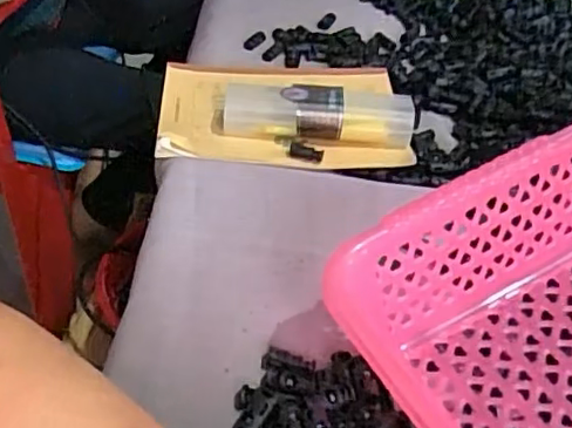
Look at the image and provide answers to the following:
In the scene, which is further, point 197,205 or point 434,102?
point 434,102

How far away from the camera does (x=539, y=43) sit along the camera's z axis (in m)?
0.707

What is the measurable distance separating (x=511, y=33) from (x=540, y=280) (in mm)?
372

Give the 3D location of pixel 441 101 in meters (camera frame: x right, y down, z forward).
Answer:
(0.140, -0.106, 0.649)

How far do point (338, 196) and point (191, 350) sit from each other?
17.9cm

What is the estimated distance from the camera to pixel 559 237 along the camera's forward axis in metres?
0.442

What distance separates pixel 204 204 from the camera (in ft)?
1.638

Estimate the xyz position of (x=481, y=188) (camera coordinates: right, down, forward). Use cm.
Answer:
(10.7, -1.6, 40.0)

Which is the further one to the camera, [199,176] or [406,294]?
[199,176]

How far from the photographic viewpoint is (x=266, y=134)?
57.6 centimetres

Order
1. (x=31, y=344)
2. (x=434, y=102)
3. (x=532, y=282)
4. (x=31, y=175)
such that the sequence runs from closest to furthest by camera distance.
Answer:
(x=31, y=344) → (x=532, y=282) → (x=434, y=102) → (x=31, y=175)

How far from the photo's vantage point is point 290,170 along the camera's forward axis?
0.547 meters

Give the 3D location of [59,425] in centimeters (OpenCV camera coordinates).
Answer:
(-9.9, 9.0, 29.6)

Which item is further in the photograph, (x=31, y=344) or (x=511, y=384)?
(x=511, y=384)

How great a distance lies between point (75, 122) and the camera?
2.747ft

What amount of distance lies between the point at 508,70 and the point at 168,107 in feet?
1.053

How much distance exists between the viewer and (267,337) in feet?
1.396

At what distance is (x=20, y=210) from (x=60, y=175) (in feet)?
0.227

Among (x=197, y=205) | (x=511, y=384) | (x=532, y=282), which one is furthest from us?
(x=197, y=205)

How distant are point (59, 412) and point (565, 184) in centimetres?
30.8

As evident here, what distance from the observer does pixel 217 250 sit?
46.5 centimetres

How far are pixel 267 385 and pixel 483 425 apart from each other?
114mm

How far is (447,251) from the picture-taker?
407mm
